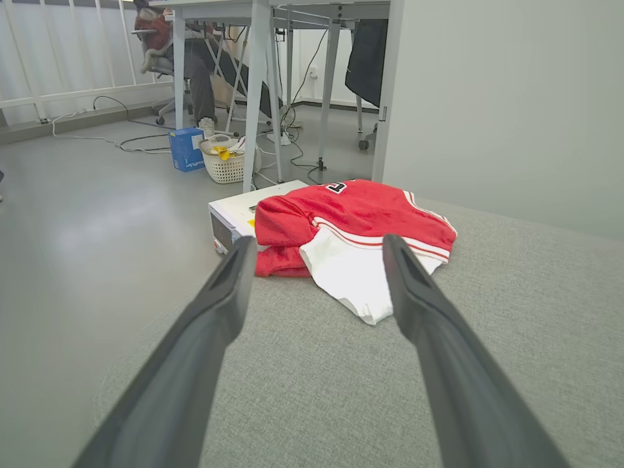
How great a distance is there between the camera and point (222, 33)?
1.942m

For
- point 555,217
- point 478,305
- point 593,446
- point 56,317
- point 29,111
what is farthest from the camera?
point 29,111

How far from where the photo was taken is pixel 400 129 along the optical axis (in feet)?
2.267

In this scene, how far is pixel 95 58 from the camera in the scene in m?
2.069

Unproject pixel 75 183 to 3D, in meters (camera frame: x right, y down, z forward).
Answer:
(-1.038, -0.220, 1.339)

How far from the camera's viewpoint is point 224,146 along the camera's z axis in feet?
4.395

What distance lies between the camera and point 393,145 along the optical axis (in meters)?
0.717

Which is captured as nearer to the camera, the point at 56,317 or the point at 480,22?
the point at 480,22

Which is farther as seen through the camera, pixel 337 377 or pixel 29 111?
pixel 29 111

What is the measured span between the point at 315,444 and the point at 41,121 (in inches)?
100.57

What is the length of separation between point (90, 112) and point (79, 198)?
1299mm

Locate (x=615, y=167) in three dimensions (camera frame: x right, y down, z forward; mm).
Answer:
(516, -113, 522)

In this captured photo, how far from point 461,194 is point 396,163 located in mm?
157

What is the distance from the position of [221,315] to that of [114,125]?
2667mm

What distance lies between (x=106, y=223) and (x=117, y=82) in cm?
174.4

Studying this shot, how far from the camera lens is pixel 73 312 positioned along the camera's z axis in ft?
2.397

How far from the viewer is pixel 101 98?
218.2 centimetres

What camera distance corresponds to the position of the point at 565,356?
24.0 cm

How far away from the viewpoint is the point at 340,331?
26.8 centimetres

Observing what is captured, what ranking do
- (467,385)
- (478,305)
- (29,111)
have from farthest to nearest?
(29,111) → (478,305) → (467,385)

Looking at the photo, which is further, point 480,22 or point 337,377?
point 480,22

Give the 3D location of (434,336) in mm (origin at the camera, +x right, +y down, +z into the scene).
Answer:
(28, 24, 74)

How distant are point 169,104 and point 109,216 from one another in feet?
4.697
